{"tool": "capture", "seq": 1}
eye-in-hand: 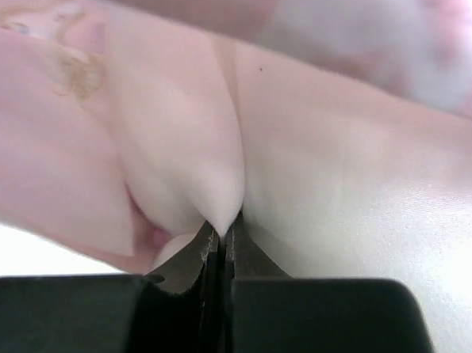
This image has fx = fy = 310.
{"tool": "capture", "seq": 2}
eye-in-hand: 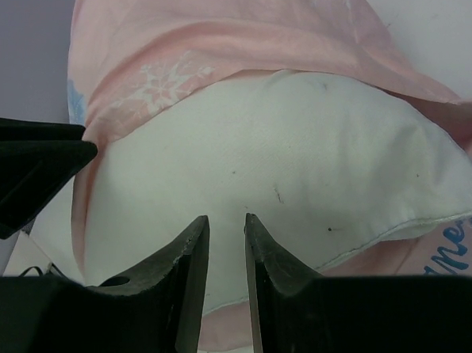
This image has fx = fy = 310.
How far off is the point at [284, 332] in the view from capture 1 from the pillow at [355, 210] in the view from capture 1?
roughly 121 mm
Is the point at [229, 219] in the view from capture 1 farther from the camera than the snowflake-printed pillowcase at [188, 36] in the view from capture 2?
no
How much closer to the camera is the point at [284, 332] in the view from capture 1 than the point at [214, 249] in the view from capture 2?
159 mm
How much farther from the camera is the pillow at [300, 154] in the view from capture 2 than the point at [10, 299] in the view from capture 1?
125 mm
